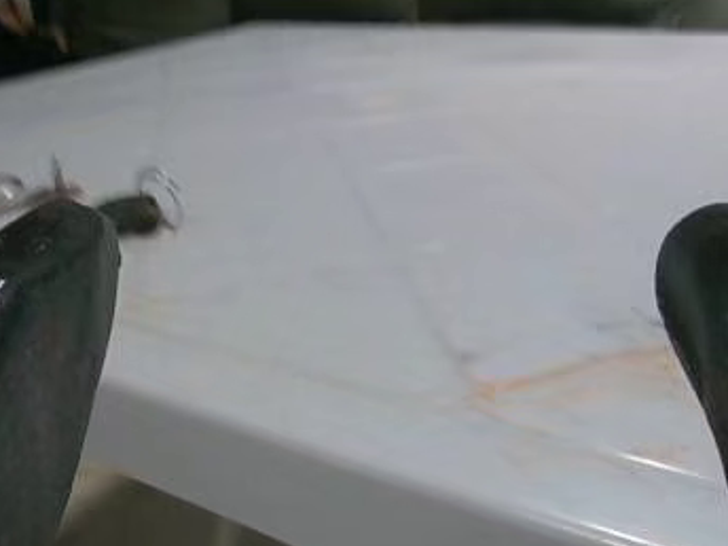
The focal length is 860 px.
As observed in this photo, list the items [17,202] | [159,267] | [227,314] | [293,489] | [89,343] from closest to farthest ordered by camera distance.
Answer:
[89,343] < [293,489] < [227,314] < [159,267] < [17,202]

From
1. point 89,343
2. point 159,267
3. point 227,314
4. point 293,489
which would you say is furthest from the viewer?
point 159,267

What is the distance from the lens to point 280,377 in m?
0.282

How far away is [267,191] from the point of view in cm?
45.9

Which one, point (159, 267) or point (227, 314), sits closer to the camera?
point (227, 314)

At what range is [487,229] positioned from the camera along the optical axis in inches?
15.62

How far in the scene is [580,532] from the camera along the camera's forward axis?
0.214 meters

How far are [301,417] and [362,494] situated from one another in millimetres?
32

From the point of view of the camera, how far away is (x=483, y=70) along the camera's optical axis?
771 millimetres

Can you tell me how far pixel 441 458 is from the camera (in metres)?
0.241

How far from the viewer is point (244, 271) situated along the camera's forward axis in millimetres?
363

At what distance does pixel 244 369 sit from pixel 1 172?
0.303m

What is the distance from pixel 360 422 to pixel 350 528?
0.098 ft

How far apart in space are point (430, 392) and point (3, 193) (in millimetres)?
310

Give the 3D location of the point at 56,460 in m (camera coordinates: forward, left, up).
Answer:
(0.081, 0.029, -0.018)

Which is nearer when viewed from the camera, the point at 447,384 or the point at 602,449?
the point at 602,449

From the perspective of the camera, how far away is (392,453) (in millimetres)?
244

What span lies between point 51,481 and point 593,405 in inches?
8.13

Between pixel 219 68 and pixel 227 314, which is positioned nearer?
pixel 227 314

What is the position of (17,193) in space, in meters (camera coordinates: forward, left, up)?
(0.467, 0.194, 0.044)

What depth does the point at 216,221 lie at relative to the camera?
1.378 feet

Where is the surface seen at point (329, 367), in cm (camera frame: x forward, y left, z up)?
(28.8, 1.2, -3.1)
